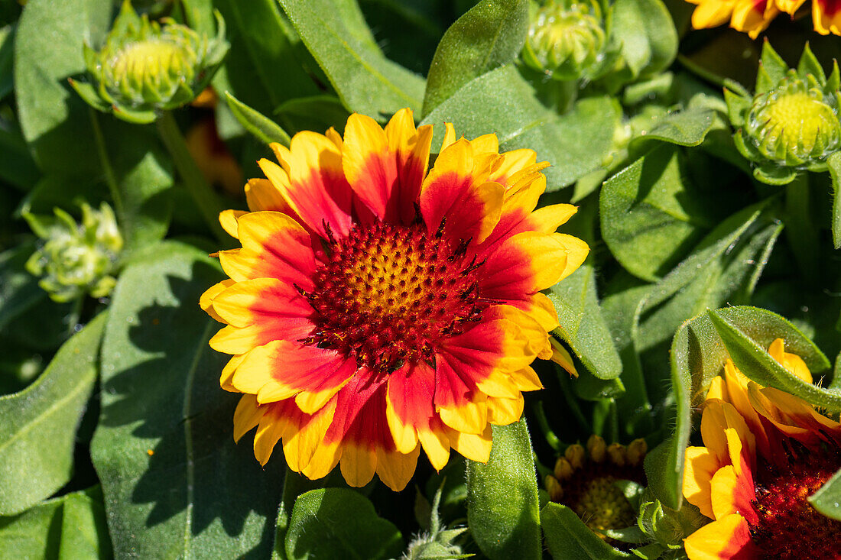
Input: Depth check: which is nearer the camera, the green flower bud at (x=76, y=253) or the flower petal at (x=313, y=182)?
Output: flower petal
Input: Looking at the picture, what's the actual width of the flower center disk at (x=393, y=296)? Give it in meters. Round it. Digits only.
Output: 0.03
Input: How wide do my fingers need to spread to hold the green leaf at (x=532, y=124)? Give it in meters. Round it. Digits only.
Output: 0.02
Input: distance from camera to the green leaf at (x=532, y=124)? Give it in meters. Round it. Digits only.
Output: 0.23
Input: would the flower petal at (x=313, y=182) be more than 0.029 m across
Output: No.
